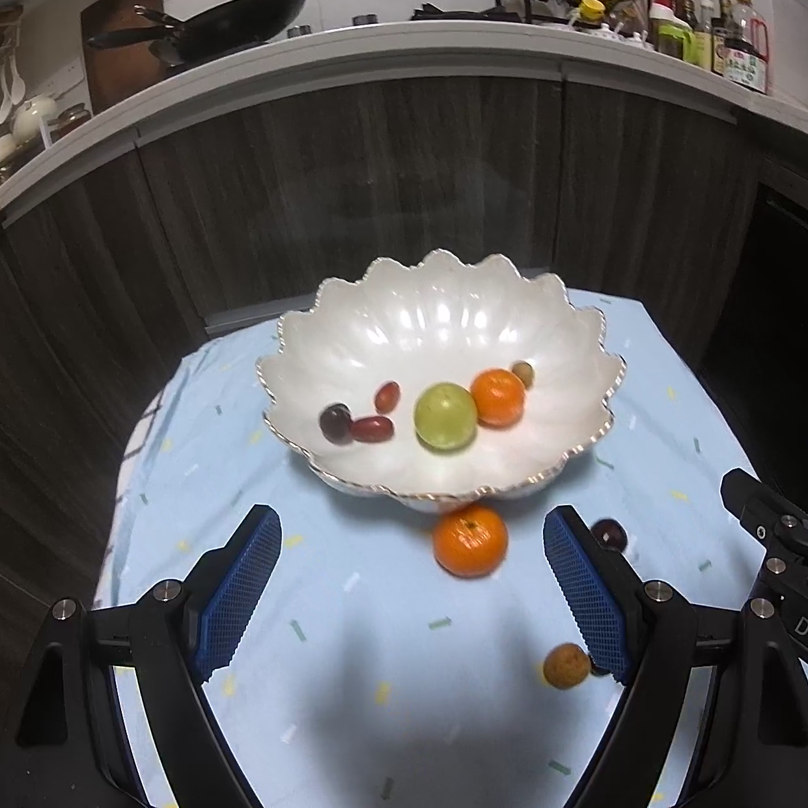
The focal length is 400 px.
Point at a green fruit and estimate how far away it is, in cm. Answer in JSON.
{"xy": [445, 416], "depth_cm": 28.7}
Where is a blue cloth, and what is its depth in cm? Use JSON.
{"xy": [352, 678], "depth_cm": 20.0}
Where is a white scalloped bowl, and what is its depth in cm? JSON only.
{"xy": [450, 313], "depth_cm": 40.5}
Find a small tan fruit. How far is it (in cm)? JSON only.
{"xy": [566, 664], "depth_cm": 17.8}
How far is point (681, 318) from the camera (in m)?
0.692
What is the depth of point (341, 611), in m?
0.232
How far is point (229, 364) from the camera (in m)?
0.411
